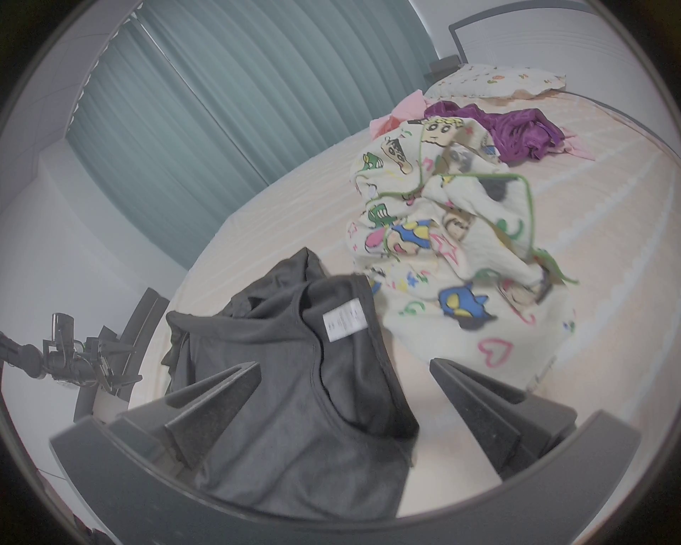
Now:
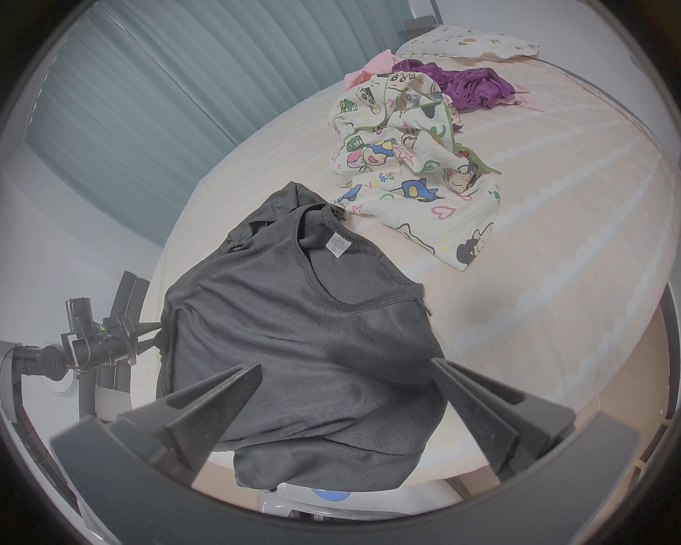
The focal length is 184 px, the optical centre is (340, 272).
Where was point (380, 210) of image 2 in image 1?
[404, 333]
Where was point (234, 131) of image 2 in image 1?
[267, 171]
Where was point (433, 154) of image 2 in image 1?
[495, 262]
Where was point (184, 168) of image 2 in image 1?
[217, 200]
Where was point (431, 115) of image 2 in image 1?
[498, 196]
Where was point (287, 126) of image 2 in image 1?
[313, 173]
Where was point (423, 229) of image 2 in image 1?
hidden
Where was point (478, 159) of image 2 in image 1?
[555, 268]
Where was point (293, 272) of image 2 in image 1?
[286, 381]
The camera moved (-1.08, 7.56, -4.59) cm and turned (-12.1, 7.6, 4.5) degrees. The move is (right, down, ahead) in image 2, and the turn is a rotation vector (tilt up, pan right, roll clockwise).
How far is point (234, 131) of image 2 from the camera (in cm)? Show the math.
Same point in image 1: (267, 171)
Lens distortion: too large to triangulate
Depth ≈ 108.2 cm
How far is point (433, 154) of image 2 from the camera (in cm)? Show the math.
Same point in image 1: (495, 262)
Lens distortion: too large to triangulate
Depth ≈ 13.8 cm
